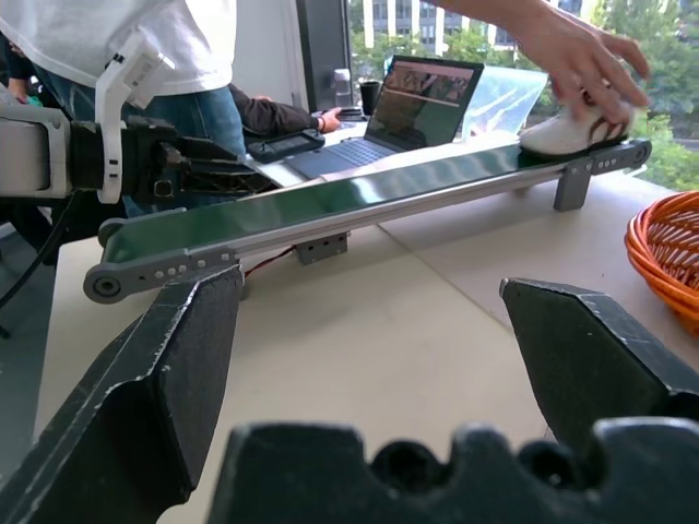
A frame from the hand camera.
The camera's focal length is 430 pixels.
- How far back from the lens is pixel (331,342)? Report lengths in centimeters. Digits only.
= 33.4
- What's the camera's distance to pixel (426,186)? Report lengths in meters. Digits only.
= 0.418
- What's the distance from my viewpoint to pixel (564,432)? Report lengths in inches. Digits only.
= 3.2
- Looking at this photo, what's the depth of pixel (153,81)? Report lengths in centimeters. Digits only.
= 32.6
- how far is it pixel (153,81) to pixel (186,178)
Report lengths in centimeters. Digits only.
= 7.6
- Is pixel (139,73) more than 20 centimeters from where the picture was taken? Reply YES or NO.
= YES
